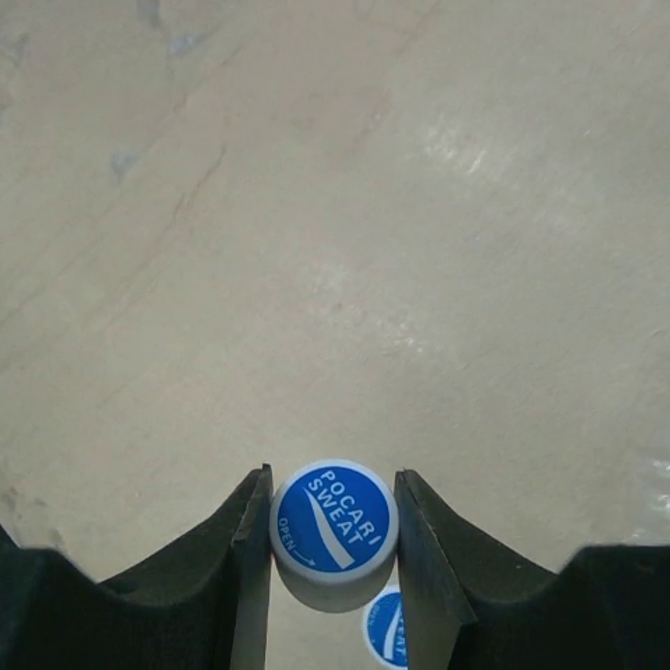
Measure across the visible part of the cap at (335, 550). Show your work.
Actual size ≈ 2.9 cm
Opposite edges: (335, 459), (335, 612)
Apparent size = 612 − 459 = 153 px
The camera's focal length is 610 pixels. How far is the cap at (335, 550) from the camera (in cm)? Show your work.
Depth = focal length × actual size ÷ apparent size = 610 × 2.9 ÷ 153 = 11.6 cm
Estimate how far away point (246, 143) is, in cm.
28.7
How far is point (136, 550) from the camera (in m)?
0.267
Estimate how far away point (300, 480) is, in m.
0.121
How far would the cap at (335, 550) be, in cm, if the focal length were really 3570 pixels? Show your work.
Depth = focal length × actual size ÷ apparent size = 3570 × 2.9 ÷ 153 = 67.7 cm
